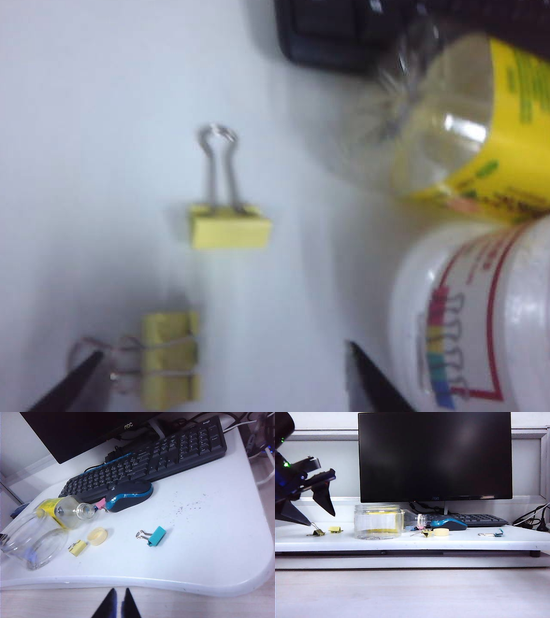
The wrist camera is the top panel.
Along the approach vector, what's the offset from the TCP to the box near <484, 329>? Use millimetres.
27 millimetres
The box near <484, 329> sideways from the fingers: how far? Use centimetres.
right: 7.3 centimetres
